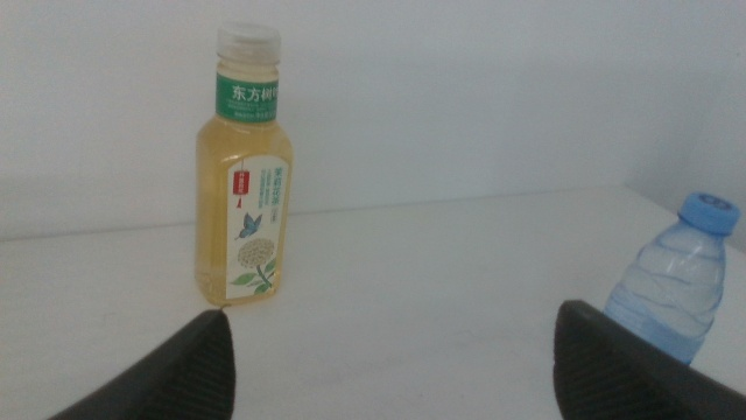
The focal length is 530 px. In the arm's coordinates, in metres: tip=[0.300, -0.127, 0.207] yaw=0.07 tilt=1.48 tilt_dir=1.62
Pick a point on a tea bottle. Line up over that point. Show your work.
Tea bottle: at (248, 174)
Spot straight below the gripper: below the image
Error right in the image ≈ -0.074 m
Error up in the image ≈ 0.242 m
Image right, in the arm's axes = (cos(yaw), sin(yaw)) = (cos(0.07), sin(0.07)) = (0.998, 0.070)
Image up, in the arm's axes = (-sin(yaw), cos(yaw)) = (-0.070, 0.998)
Move = error right * image right + error up * image up = -0.074 * (0.998, 0.070) + 0.242 * (-0.070, 0.998) = (-0.091, 0.236) m
Target = tip + move = (0.300, -0.127) + (-0.091, 0.236) = (0.209, 0.109) m
Length of the move = sqrt((-0.091)^2 + 0.236^2) = 0.253 m
Lined up to begin with (within 0.02 m)? 0.253 >= 0.02, so no
